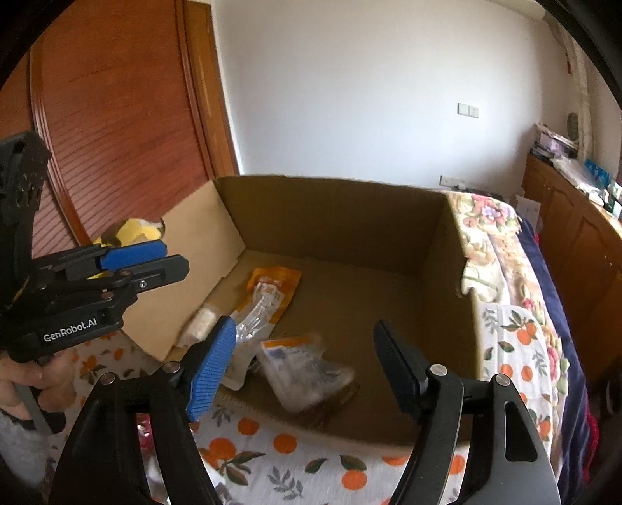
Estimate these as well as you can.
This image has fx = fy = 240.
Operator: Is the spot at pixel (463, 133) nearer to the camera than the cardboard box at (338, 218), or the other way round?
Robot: the cardboard box at (338, 218)
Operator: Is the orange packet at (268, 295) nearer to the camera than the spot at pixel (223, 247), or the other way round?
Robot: the orange packet at (268, 295)
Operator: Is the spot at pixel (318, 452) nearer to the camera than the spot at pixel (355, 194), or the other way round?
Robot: the spot at pixel (318, 452)
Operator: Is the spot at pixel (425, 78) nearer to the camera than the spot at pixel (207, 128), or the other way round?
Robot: the spot at pixel (207, 128)
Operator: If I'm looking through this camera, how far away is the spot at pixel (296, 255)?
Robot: 34.4 cm
